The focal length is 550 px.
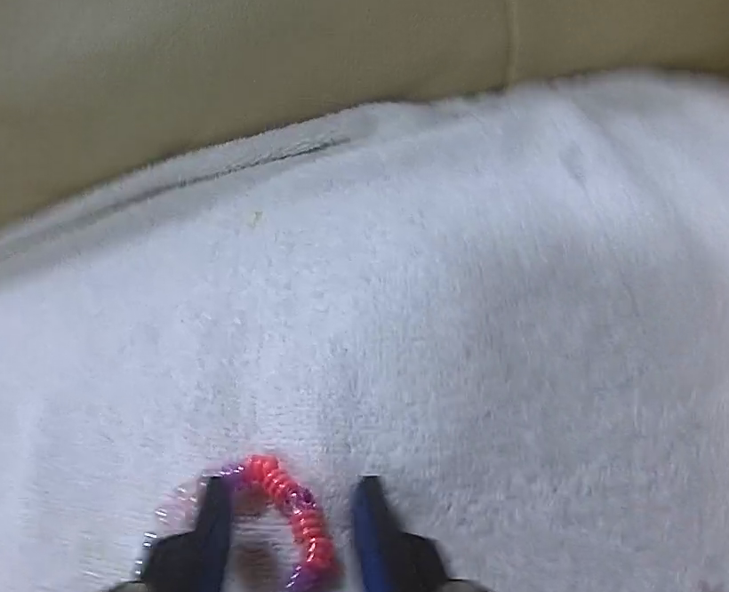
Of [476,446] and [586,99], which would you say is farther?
[586,99]

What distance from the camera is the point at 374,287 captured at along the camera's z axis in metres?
0.162

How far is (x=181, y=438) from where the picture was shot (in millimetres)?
140

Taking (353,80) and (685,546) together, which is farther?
(353,80)

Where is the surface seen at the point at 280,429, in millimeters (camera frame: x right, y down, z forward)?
(-21, 35, 137)

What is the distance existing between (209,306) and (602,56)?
7.66 inches

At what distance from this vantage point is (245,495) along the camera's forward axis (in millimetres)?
127

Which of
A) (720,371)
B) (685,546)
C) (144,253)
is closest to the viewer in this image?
(685,546)

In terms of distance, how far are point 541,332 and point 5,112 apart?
0.733 ft

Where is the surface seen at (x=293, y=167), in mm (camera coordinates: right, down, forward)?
(-27, -50, 209)

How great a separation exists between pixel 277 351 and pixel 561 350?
0.078m

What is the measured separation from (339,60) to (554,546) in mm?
180

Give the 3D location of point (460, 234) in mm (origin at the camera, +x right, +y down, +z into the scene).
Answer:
(31, -20, 170)

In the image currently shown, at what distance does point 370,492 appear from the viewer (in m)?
0.113

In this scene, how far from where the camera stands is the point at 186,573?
8.1 centimetres

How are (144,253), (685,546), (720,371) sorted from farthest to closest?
(144,253) > (720,371) > (685,546)

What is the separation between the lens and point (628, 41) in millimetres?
207

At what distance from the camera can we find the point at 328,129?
21.1 centimetres

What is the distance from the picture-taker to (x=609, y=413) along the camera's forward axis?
0.409ft

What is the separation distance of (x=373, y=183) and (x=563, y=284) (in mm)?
77

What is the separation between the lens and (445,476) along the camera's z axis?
0.401 feet

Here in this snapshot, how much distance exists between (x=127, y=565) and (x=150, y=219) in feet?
0.459

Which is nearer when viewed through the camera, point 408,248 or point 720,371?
point 720,371
